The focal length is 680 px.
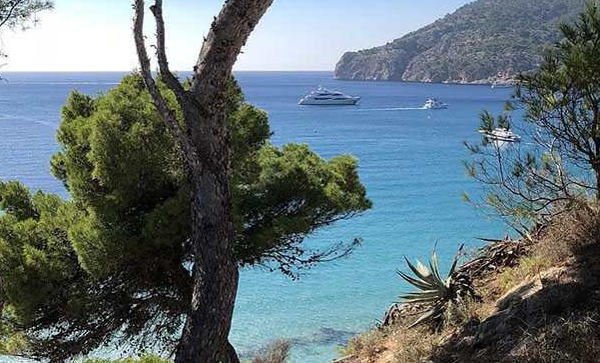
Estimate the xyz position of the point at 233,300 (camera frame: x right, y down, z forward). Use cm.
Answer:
(-53, 94, 544)

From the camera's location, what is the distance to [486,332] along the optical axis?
6.00 metres

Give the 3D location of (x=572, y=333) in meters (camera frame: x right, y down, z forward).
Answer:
(1.89, 1.05, 4.64)

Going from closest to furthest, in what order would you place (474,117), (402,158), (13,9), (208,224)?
(208,224), (13,9), (402,158), (474,117)

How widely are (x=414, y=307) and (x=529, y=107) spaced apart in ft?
9.87

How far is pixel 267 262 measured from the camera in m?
11.8

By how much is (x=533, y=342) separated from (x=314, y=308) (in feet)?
53.6

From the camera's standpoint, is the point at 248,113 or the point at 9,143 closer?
the point at 248,113

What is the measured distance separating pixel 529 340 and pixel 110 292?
685cm

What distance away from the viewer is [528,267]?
744 cm

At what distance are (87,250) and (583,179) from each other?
6877 mm

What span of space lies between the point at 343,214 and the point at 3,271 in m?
5.15

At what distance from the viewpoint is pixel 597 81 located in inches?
289

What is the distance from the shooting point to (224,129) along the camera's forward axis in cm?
553

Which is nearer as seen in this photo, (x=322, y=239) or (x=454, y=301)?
(x=454, y=301)

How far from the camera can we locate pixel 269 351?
868 centimetres

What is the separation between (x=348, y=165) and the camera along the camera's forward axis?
11699mm

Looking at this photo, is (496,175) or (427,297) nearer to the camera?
(427,297)

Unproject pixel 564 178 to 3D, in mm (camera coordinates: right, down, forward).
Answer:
(3380, -38, 8541)

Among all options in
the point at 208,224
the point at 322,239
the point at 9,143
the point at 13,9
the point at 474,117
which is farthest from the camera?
the point at 474,117

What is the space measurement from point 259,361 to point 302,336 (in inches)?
416

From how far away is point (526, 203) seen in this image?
29.2ft

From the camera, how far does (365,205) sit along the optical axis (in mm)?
11529
